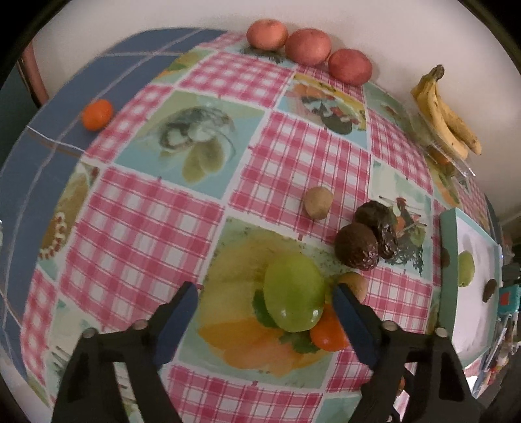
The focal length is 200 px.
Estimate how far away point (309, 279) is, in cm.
11.2
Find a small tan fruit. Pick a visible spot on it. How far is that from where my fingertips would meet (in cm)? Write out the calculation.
Where the fingertips would meet: pixel (263, 280), depth ≈ 13.1 cm
Small tan fruit: pixel (317, 197), depth ≈ 14.7 cm
Forward = object depth - fingertip depth = 14.7 - 13.1 = 1.6 cm
Right of the fingertips ≈ 4.1 cm
Down from the fingertips ≈ -5.8 cm
Distance = √(forward² + right² + down²) = √(1.6² + 4.1² + (-5.8)²) = 7.3 cm
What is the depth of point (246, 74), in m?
0.203
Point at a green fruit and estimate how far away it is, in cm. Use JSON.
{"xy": [293, 282], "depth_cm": 11.0}
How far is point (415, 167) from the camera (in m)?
0.216
